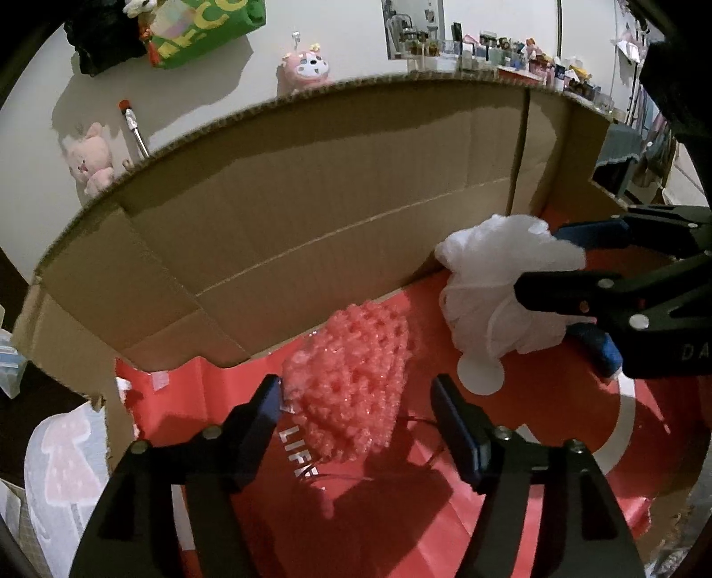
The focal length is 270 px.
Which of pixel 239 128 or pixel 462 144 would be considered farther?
pixel 462 144

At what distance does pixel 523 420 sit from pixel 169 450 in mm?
172

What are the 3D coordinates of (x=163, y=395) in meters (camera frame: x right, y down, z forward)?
(-0.119, 0.053, 0.131)

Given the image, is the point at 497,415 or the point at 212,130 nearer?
the point at 212,130

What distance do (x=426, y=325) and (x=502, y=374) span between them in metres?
0.059

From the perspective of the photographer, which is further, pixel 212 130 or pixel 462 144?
pixel 462 144

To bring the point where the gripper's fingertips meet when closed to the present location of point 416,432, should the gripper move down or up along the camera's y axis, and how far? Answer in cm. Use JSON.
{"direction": "down", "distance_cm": 3.3}

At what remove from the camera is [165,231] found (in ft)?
0.289

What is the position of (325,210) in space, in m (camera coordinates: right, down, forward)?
(-0.014, -0.045, 0.119)

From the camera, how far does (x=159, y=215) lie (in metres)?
0.082

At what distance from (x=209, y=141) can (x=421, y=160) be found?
96 mm

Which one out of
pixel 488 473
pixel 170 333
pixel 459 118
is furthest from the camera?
pixel 170 333

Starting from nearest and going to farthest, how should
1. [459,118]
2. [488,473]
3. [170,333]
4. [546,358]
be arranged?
[488,473] → [459,118] → [170,333] → [546,358]

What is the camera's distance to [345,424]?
0.323 ft

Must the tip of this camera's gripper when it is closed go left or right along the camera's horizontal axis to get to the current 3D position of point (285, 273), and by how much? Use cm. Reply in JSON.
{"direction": "left", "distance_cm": 3.6}

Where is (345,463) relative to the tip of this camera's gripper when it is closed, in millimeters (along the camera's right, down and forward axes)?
(-6, 49, 0)

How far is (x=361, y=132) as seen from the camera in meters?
0.096

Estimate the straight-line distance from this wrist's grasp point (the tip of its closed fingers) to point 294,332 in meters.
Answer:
0.063

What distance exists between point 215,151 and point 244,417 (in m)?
0.095

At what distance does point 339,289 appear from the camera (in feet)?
0.536

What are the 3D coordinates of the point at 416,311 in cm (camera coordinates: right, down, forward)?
(4.0, 0.2, 17.9)

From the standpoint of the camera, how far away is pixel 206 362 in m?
0.149

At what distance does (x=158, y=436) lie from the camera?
0.114 m

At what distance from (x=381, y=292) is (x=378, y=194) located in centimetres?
7.6

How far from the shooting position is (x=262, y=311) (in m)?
0.148

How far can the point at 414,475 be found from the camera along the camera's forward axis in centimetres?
12.2

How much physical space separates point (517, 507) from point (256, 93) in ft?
3.333
